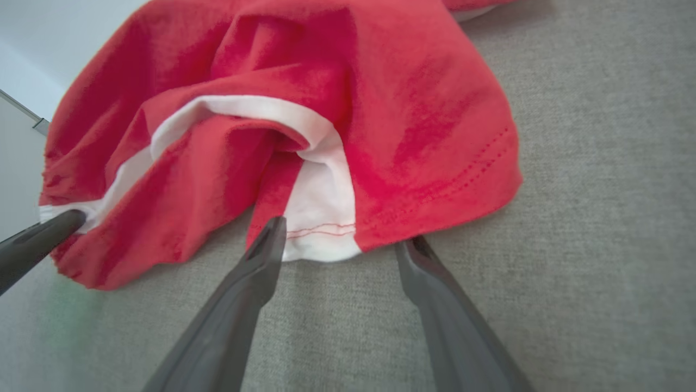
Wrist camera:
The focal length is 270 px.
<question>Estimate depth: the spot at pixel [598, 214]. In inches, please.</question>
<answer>3.2</answer>
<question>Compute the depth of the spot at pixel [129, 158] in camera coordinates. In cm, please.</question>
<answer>13.9</answer>
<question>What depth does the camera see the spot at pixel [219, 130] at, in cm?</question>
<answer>10.4</answer>
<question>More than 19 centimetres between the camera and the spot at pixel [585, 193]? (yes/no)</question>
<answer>no</answer>
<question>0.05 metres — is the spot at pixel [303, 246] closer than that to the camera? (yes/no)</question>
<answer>no</answer>
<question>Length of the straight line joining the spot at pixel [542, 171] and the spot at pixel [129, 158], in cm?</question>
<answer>19.3</answer>
